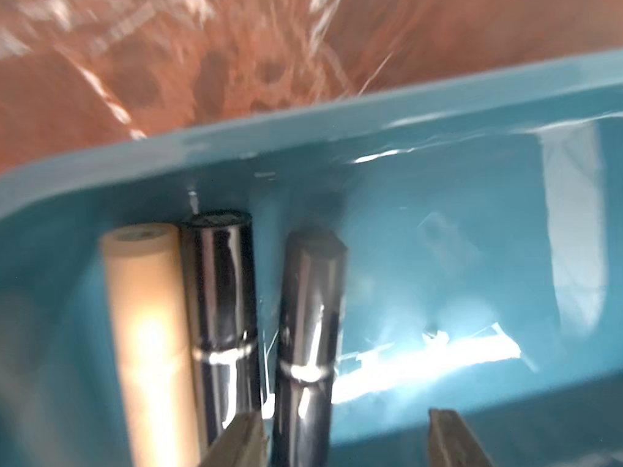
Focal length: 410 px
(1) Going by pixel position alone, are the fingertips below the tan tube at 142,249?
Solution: yes
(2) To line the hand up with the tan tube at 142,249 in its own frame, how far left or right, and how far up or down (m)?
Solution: left by 0.057 m, up by 0.024 m
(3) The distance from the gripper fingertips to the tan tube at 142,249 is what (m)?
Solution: ~0.072 m
